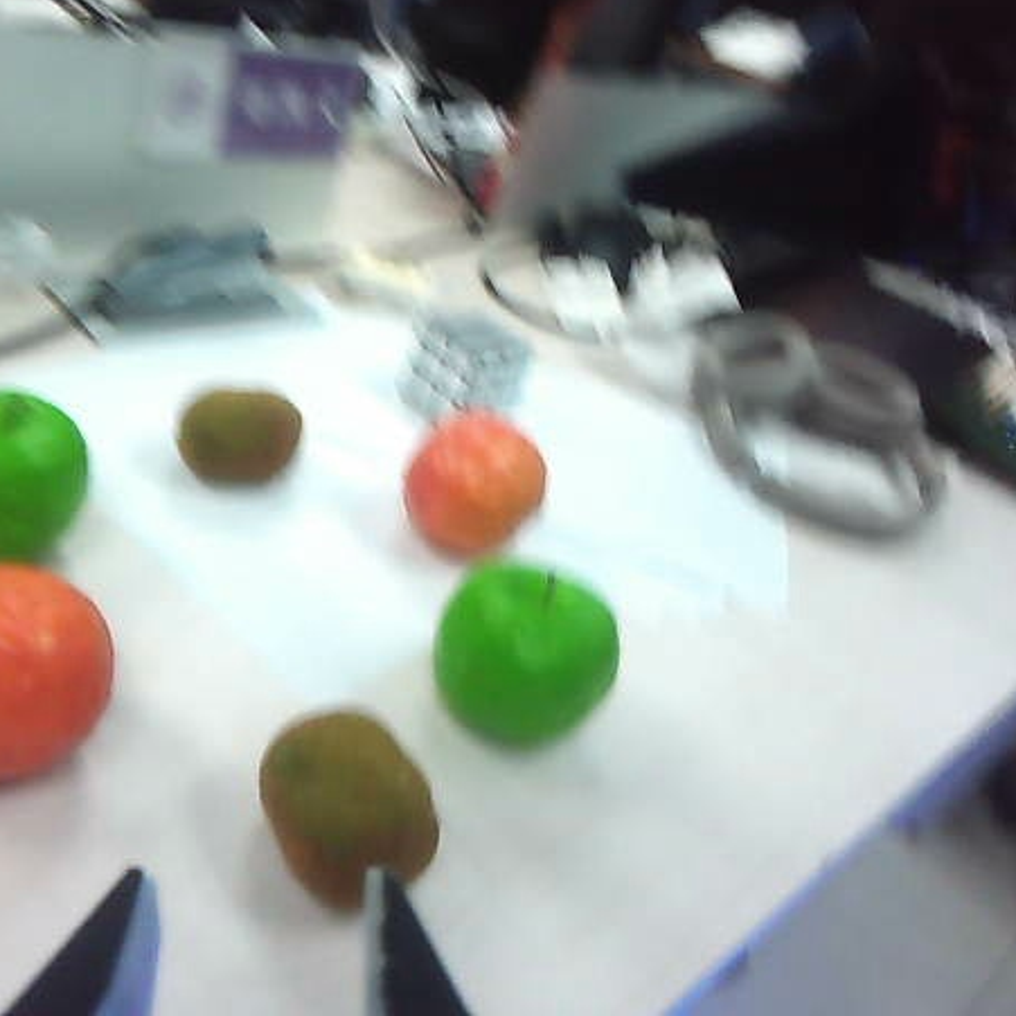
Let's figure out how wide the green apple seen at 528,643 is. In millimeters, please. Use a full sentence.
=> To grasp the green apple seen at 528,643, the gripper must open about 73 mm.
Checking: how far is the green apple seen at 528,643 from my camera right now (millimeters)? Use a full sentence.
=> The distance between the lens and the green apple seen at 528,643 is 407 mm.
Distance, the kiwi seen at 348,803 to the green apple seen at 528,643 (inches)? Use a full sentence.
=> A straight line from the kiwi seen at 348,803 to the green apple seen at 528,643 would be 4.1 in long.
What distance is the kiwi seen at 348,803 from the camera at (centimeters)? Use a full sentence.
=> From the lens, the kiwi seen at 348,803 is about 34.6 cm away.
